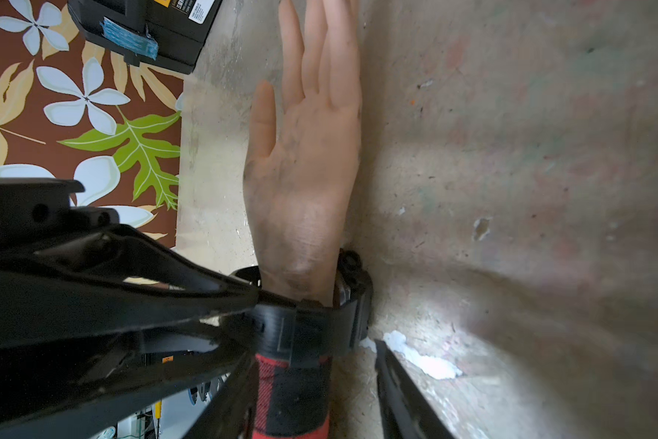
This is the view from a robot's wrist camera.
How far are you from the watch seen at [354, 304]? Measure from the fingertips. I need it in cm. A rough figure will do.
4
